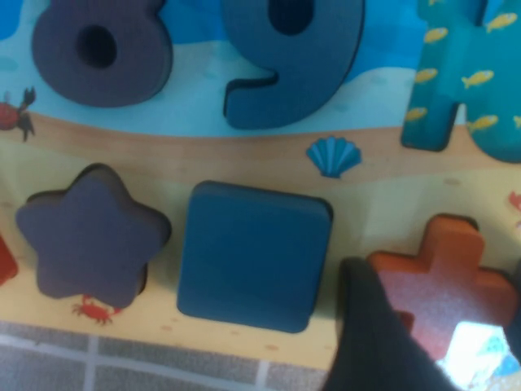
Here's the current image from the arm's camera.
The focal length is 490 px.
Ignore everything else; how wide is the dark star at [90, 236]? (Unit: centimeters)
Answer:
3.4 centimeters.
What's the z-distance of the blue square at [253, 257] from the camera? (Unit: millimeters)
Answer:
114 millimeters.
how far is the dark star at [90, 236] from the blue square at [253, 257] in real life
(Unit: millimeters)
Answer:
38 millimeters.
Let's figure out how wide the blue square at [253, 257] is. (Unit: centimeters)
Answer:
3.3 centimeters.
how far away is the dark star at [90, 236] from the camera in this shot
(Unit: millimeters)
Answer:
115 millimeters.
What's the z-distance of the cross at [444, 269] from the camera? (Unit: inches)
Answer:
4.5 inches.
